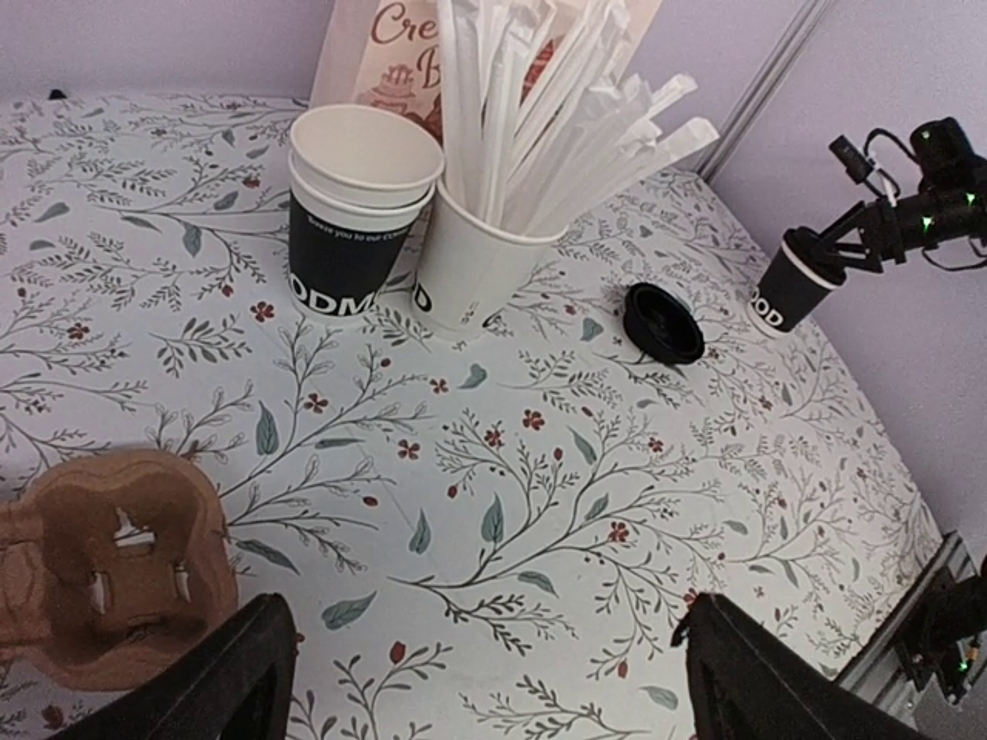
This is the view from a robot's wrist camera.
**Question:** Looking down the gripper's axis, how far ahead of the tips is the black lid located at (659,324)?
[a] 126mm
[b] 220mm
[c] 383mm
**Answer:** [c]

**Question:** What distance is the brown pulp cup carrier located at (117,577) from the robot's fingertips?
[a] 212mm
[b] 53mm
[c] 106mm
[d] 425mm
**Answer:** [a]

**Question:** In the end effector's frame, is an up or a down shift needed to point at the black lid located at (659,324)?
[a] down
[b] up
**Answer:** [a]

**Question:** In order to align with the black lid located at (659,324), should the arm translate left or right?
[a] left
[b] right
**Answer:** [b]

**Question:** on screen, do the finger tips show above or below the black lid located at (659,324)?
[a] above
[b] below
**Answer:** [b]

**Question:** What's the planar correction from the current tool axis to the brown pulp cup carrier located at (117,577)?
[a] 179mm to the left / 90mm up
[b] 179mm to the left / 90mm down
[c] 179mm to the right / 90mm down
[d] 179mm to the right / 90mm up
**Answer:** [b]

